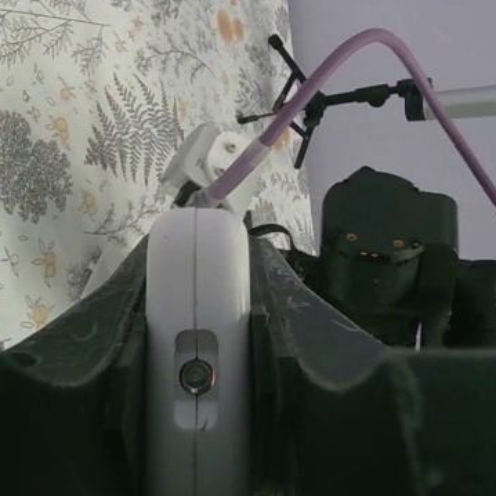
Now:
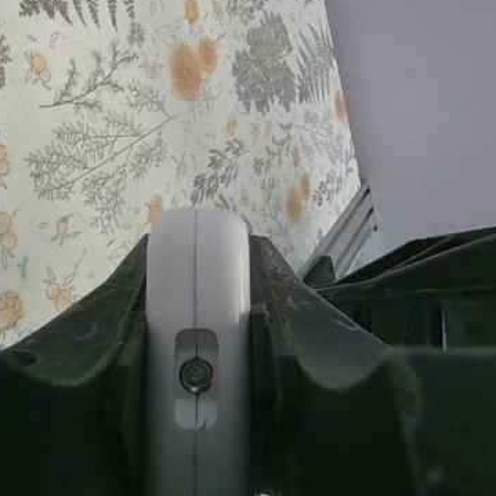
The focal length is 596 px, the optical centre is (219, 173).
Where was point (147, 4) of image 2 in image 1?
hidden
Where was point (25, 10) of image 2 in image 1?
[88, 160]
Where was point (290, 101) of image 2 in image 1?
hidden
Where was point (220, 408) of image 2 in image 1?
moved
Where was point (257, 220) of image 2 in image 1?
hidden
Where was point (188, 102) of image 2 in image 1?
hidden
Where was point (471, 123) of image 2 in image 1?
hidden
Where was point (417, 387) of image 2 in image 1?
on the gripper
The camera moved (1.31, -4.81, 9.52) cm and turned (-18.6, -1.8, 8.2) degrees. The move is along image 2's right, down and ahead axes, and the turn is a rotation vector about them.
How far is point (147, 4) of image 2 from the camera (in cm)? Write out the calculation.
Match in image 1: hidden, so can't triangulate
Estimated depth ≈ 43.1 cm
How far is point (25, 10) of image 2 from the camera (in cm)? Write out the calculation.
Match in image 1: (88, 160)
Lens distortion: small
With the camera's turn undone = (88, 160) rotated by (18.6, 1.8, -8.2) degrees = (86, -22)
Disparity in x = 86 − 25 = 61 px
Pixels from centre = 86 − 219 = -133 px
Depth = (focal length × move right − pixels from centre × move ahead) ÷ disparity = (596 × 1.31 − (-133) × 9.52) ÷ 61 = (780.76 − (-1266.16)) ÷ 61 = 2046.92 ÷ 61 = 33.6 cm
